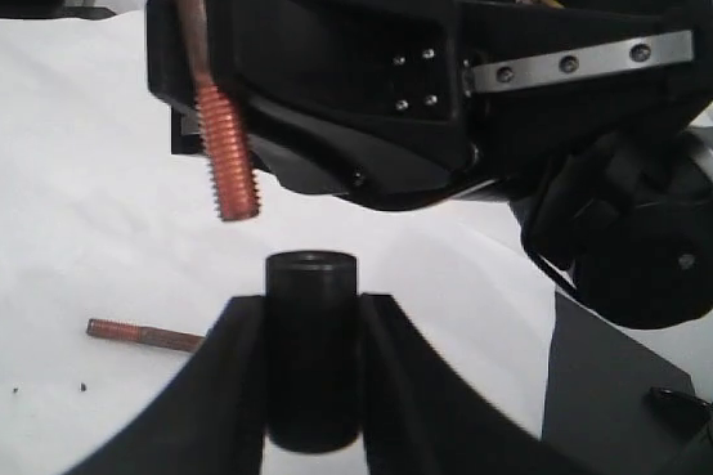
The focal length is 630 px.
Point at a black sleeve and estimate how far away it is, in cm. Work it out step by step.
Location: (312, 285)
Opposite edges: (309, 251), (315, 453)
Span in the image = √((315 - 309)² + (453 - 251)²) = 202 px
Physical span ≈ 3.3 cm
Depth = focal length · physical span / span in the image = 630 · 3.3 / 202 = 10.3 cm
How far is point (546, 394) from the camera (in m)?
0.476
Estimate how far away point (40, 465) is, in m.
0.266
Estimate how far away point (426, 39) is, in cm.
14.4
